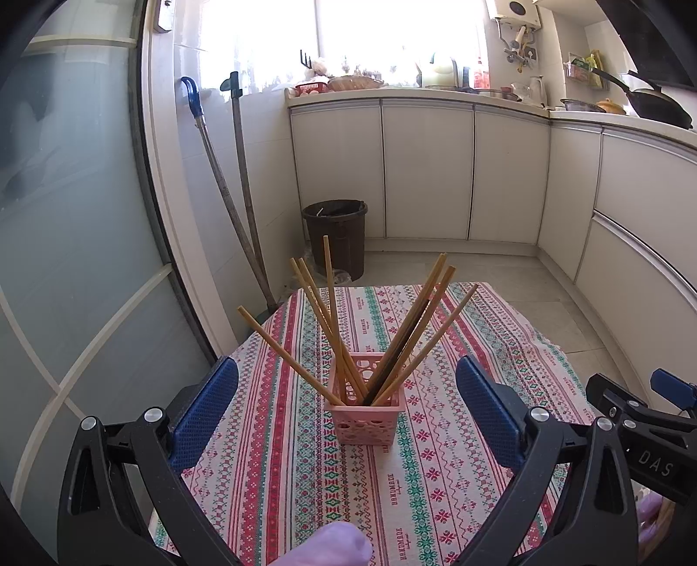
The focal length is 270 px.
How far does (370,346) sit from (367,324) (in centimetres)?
5.8

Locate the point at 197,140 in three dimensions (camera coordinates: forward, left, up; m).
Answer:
(0.470, 0.337, 0.321)

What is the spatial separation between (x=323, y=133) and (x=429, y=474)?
47.37 inches

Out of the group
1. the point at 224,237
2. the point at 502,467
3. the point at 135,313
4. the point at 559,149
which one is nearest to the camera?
the point at 502,467

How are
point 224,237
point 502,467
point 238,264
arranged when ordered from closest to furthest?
point 502,467, point 224,237, point 238,264

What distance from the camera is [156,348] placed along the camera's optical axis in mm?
308

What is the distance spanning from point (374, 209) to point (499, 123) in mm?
724

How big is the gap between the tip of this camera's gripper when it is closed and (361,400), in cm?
17.8

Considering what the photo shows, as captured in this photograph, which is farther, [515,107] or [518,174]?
[518,174]

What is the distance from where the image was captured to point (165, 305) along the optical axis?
33.5 centimetres

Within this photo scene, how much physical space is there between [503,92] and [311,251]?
1244 millimetres

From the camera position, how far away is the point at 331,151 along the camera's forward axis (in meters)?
1.082

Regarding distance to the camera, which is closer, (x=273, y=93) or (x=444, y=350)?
(x=444, y=350)

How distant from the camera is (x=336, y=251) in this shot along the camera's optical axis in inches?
40.54

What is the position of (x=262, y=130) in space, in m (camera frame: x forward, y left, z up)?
(0.804, 0.306, 0.543)

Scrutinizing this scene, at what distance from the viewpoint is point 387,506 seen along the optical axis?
217mm

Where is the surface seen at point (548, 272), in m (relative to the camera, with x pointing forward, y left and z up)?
(1.073, -1.000, 0.059)

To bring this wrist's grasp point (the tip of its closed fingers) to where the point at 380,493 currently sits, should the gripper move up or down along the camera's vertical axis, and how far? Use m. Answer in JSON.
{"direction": "down", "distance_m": 0.201}

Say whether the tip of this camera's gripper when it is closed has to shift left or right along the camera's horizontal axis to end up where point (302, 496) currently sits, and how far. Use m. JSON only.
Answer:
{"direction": "left", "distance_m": 0.052}

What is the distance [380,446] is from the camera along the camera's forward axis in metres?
0.288

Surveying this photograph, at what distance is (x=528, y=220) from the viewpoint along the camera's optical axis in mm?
1087

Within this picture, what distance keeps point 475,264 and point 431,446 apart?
1079mm

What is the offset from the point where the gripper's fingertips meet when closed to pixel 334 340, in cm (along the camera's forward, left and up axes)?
(14.9, 1.5, -2.5)

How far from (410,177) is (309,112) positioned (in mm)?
534

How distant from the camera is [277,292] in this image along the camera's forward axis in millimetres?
992

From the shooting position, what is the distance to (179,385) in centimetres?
35.0
